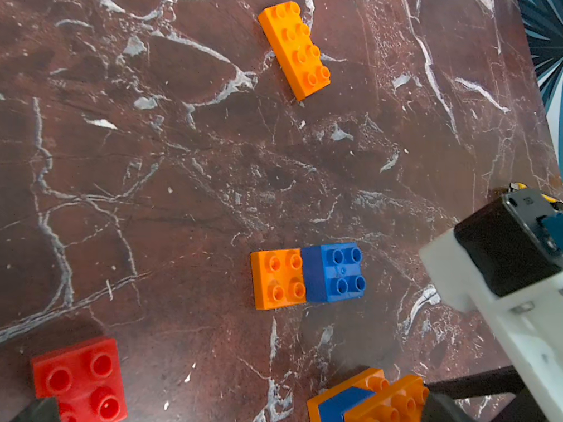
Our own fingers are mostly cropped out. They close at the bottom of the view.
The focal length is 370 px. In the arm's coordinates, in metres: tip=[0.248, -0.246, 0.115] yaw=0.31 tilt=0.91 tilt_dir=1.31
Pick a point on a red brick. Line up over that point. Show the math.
Red brick: at (82, 388)
Spot straight below the gripper: (116, 364)
Offset right in the image ≈ -0.019 m
Offset up in the image ≈ -0.004 m
Image right, in the arm's axes = (cos(yaw), sin(yaw)) = (cos(0.31), sin(0.31)) = (0.952, 0.305)
Image up, in the arm's axes = (-sin(yaw), cos(yaw)) = (-0.305, 0.952)
Move = offset right × image right + offset up × image up = -0.019 × (0.952, 0.305) + (-0.004) × (-0.305, 0.952) = (-0.017, -0.010) m
Target = tip + move = (0.248, -0.246) + (-0.017, -0.010) = (0.231, -0.256) m
Length of the move = √((-0.017)² + (-0.010)²) = 0.01972 m
Lined up before moving (within 0.02 m)? 0.01972 < 0.02, so yes
